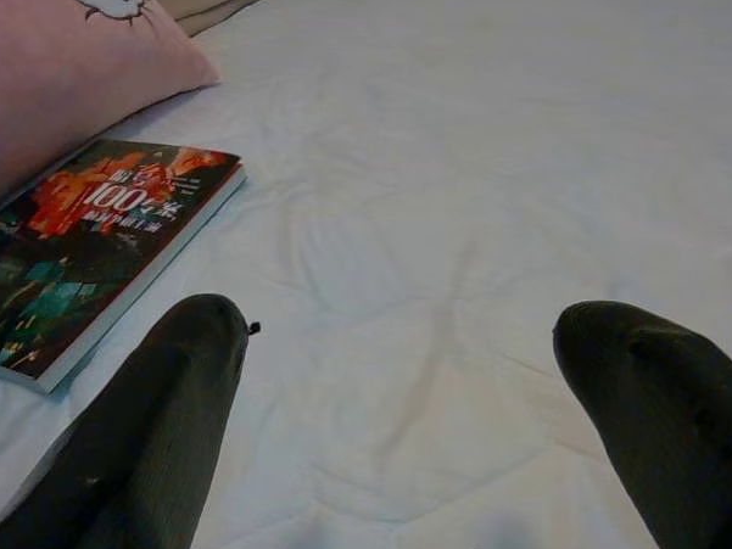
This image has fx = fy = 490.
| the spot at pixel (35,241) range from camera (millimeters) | 331 |
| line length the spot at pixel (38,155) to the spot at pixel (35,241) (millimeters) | 82 |
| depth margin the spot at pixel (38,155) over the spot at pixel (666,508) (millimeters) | 298 |
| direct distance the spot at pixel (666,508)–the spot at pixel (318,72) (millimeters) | 548 |
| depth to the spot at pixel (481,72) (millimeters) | 536 |
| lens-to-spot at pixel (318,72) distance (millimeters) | 547 |
